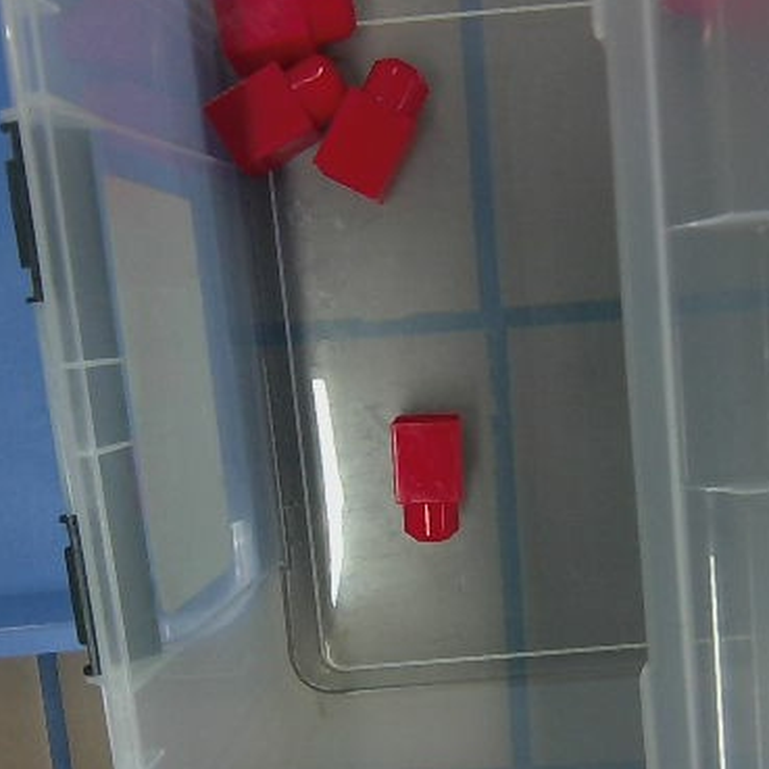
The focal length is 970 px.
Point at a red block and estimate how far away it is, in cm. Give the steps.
Position in the image: (424, 442)
Edges: (427, 415), (427, 540)
Span in pixels = 540 - 415 = 125 px
Real span ~ 5.8 cm
Distance = focal length * real span / span in pixels = 970 * 5.8 / 125 = 45.0 cm
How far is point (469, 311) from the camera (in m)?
0.454
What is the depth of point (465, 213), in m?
0.446
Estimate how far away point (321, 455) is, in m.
0.467
